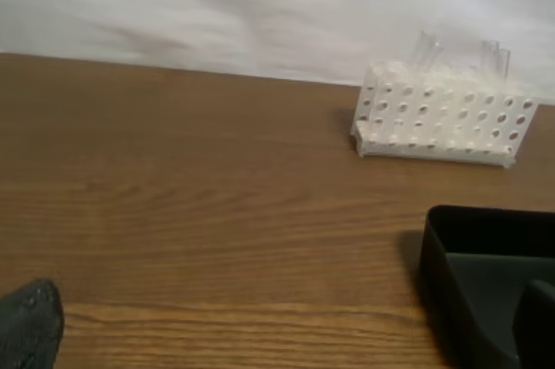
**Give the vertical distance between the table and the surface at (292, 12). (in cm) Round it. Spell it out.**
Nine centimetres

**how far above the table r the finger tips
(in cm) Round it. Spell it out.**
Eighteen centimetres

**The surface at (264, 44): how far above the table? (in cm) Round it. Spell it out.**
Five centimetres

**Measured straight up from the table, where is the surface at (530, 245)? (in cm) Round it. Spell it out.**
Two centimetres

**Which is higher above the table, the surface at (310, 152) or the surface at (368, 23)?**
The surface at (368, 23)

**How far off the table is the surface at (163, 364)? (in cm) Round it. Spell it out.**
Zero centimetres

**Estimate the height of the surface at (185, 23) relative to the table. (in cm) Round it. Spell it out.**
Six centimetres

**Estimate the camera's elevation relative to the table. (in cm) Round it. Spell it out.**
Twenty-six centimetres

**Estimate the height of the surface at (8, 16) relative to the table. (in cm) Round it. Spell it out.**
Five centimetres

